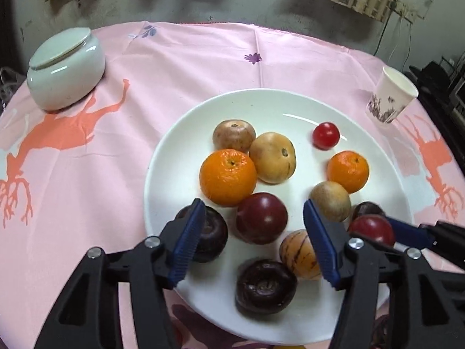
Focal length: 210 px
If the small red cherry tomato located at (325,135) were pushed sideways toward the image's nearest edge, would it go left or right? right
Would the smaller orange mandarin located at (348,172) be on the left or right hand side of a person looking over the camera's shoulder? right
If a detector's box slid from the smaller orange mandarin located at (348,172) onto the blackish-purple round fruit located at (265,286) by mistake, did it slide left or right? left
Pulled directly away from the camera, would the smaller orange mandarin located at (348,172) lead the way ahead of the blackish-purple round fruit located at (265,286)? yes
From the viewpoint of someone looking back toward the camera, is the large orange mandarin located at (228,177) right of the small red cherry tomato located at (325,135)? yes
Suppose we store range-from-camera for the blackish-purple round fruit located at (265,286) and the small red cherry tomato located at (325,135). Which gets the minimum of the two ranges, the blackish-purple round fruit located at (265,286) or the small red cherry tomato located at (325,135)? the blackish-purple round fruit
